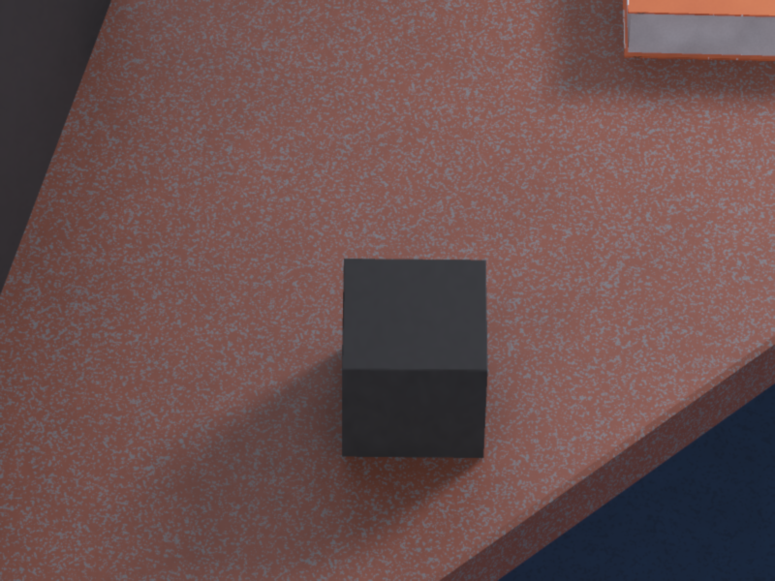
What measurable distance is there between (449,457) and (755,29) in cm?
23.4

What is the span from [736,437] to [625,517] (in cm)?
10.2

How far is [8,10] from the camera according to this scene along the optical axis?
51.15 inches

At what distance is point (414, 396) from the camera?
128.7cm

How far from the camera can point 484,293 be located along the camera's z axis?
1.297 metres

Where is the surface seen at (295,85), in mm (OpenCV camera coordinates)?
(-36, -80, 1431)

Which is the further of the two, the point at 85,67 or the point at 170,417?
the point at 85,67

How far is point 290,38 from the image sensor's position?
56.98 inches

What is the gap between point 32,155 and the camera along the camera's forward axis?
4.505 ft

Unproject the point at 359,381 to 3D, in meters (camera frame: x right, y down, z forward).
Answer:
(-0.010, 0.032, 1.280)

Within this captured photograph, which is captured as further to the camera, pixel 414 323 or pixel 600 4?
pixel 600 4

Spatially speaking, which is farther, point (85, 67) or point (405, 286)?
point (85, 67)

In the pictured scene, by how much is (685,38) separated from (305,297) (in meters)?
0.194

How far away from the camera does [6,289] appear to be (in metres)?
1.363

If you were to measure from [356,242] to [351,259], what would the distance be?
73 mm

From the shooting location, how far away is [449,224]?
1.386 meters

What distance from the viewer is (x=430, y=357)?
1.278m
